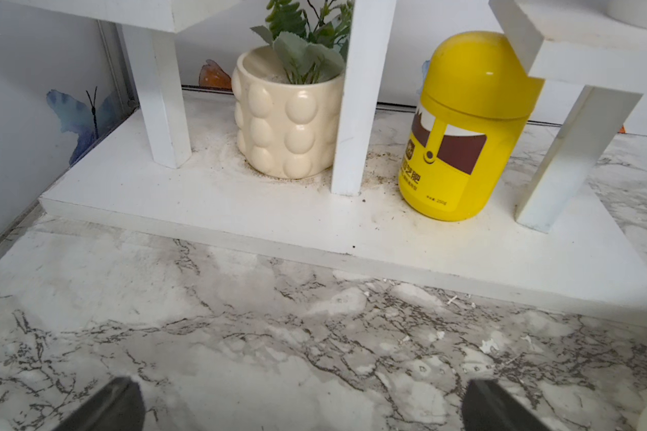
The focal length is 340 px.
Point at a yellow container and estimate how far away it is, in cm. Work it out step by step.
Position in the image: (478, 99)
Endpoints: (419, 105), (514, 146)
Apparent size = sqrt((514 - 419)^2 + (146 - 105)^2) = 103 px
True size ≈ 6.7 cm
Distance = focal length * true size / apparent size = 340 * 6.7 / 103 = 22.1 cm
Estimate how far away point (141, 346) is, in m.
0.204
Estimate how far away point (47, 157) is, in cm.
36.8
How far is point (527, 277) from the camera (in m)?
0.241
